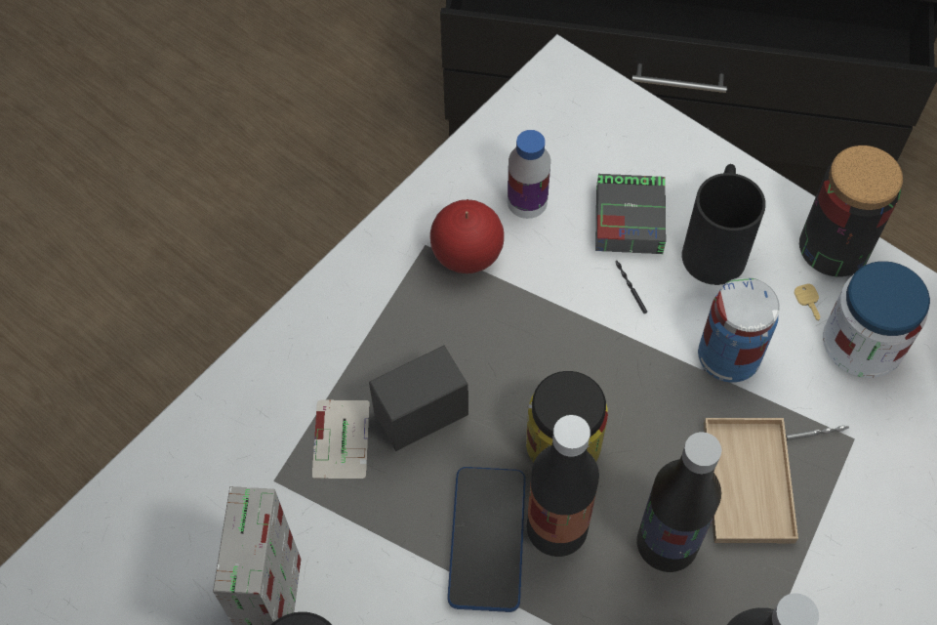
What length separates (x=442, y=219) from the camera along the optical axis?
1374 mm

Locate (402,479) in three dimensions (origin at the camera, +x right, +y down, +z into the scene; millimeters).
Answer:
(-66, 166, 1303)

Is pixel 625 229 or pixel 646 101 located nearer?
pixel 625 229

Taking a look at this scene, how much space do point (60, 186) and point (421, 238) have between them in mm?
1416

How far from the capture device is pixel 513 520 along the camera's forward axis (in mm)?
1273

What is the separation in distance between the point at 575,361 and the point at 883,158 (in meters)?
0.373

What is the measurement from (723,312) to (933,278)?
0.299 meters

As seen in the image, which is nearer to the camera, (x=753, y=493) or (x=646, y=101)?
(x=753, y=493)

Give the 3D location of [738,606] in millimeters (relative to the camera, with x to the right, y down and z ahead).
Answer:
(256, 279, 1238)

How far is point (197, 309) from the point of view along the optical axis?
2.479 meters

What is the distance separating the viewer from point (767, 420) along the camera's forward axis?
1318 millimetres

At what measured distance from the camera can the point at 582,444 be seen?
1070 mm

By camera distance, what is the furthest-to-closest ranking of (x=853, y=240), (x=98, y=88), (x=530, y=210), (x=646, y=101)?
1. (x=98, y=88)
2. (x=646, y=101)
3. (x=530, y=210)
4. (x=853, y=240)

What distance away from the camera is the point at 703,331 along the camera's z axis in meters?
1.336

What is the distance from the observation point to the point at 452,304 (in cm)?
140.0

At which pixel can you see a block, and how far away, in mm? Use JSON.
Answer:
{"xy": [420, 397], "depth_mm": 1264}

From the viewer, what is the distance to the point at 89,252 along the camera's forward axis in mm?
2542

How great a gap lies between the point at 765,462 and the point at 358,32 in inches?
69.33

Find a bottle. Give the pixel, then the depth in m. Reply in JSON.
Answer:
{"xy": [681, 506], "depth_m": 1.122}
